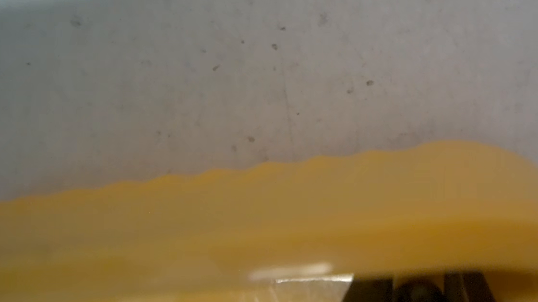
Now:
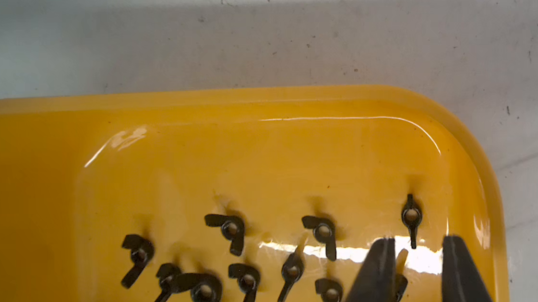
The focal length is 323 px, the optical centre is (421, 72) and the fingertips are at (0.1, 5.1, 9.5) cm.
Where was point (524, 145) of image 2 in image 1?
out of view
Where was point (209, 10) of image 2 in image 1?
[87, 3]
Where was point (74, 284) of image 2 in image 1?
out of view
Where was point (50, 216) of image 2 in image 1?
out of view
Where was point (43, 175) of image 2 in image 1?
out of view
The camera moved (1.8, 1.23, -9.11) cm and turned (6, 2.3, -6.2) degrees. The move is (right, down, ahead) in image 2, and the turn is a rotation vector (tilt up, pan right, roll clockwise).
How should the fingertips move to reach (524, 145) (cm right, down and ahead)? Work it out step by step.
Same point in image 1: out of view, so can't triangulate
Depth ≈ 18.6 cm
Right of the camera ≈ 5.9 cm
Down from the camera ≈ 4.0 cm
From the fingertips = (right, down, depth) - fingertips = (5.9, 4.0, 18.6) - (0.1, 5.1, 9.5) = (5.8, -1.1, 9.1) cm
If I closed now, would that point be between the fingertips? no
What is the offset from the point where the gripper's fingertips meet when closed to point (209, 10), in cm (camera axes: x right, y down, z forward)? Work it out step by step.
Same point in image 1: (87, 3)
Lens distortion: small
With the camera's turn undone = (87, 3) rotated by (-6, -2.3, 6.2) degrees = (75, -1)
Disparity in x = 75 - 209 = -134 px
Pixels from centre = 75 - 421 = -346 px
Depth = (focal length * move right - pixels from centre * move ahead) / disparity = (323 * 1.8 - (-346) * (-9.11)) / (-134) = (581.4 - 3152.06) / (-134) = -2570.66 / (-134) = 19.2 cm
Right of the camera ≈ -12.6 cm
Down from the camera ≈ -3.4 cm
From the fingertips = (right, down, depth) - fingertips = (-12.6, -3.4, 19.2) - (0.1, 5.1, 9.5) = (-12.7, -8.5, 9.7) cm
If I closed now, would that point be between the fingertips? no
